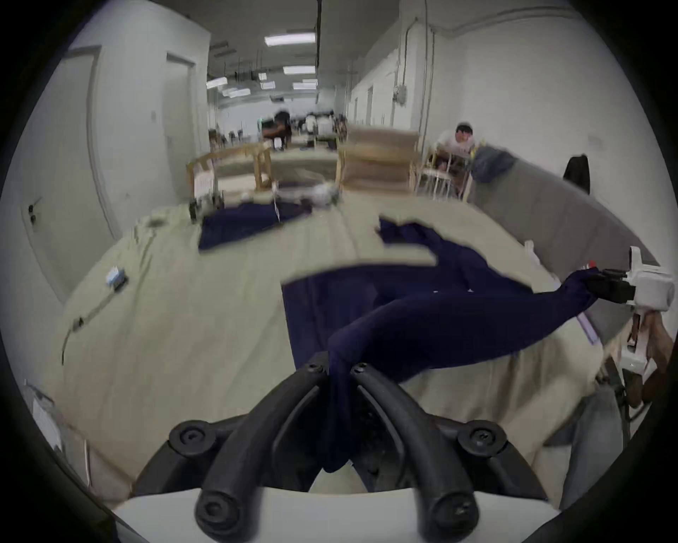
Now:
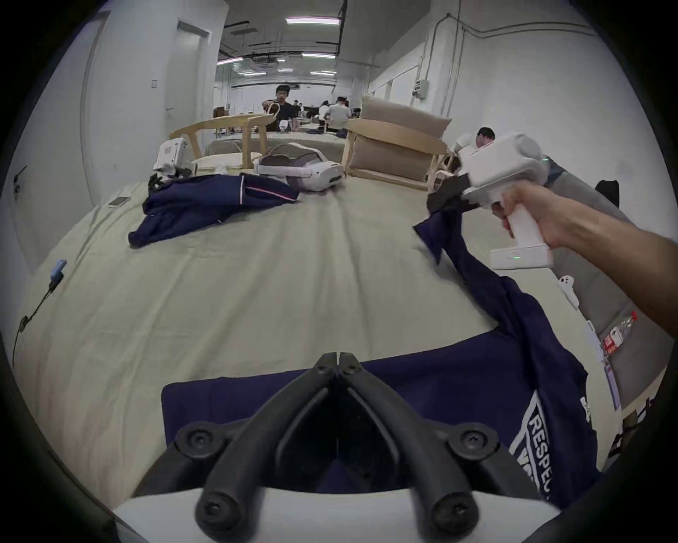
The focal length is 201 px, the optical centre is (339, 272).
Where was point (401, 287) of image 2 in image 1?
[381, 258]
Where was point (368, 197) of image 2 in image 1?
[359, 206]
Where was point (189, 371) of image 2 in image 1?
[275, 303]
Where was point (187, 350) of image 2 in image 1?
[271, 294]
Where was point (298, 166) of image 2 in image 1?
[307, 190]
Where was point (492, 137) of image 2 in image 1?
[470, 132]
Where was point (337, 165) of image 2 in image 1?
[334, 185]
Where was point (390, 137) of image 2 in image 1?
[372, 154]
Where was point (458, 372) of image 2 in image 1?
[413, 292]
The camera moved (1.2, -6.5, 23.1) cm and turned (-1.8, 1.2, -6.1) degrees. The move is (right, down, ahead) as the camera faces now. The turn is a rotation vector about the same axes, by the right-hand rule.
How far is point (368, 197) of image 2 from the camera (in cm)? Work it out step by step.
In image 1: (359, 206)
Lens distortion: small
Corrected for the turn = (359, 206) rotated by (1.8, -1.2, 6.1) degrees = (362, 201)
Disparity in x = 362 - 368 = -6 px, too small to triangulate
Depth by eye ≈ 56.1 cm
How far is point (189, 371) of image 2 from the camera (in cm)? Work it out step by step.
In image 1: (275, 303)
Lens distortion: too large to triangulate
Depth by eye ≈ 15.0 cm
